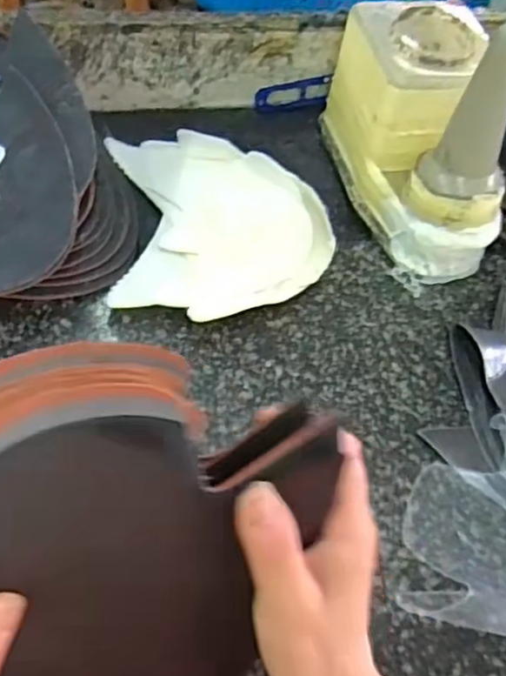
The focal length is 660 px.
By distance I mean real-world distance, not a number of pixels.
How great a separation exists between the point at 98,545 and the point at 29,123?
0.332 meters

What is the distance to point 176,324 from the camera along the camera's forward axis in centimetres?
47.8

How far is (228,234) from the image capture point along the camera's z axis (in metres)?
0.510

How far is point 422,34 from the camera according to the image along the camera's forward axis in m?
0.516

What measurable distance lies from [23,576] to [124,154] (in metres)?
0.404

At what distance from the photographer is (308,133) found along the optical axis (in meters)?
0.618

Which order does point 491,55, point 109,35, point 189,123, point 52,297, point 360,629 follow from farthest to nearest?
point 189,123 > point 109,35 > point 52,297 > point 491,55 > point 360,629

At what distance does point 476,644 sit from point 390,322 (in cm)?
22.5

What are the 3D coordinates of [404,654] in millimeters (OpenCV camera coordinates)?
(90, 187, 390)

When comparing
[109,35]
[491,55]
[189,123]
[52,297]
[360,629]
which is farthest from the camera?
[189,123]

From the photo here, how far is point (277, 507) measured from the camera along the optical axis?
25.6 centimetres

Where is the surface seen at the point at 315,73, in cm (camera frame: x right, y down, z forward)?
(5.9, -24.9, 61.7)

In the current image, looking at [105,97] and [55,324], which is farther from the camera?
[105,97]

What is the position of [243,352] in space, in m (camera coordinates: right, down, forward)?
(-0.007, 0.011, 0.473)

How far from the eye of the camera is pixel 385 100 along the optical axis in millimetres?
499

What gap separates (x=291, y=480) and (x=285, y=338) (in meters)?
0.231

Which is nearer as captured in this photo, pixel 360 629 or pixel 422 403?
pixel 360 629

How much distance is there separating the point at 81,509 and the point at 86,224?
0.919 ft

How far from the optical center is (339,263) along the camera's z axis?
525 mm

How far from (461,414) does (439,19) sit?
0.318 meters

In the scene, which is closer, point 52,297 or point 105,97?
point 52,297

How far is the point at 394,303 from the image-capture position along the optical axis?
1.683 feet

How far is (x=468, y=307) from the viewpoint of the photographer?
519 millimetres
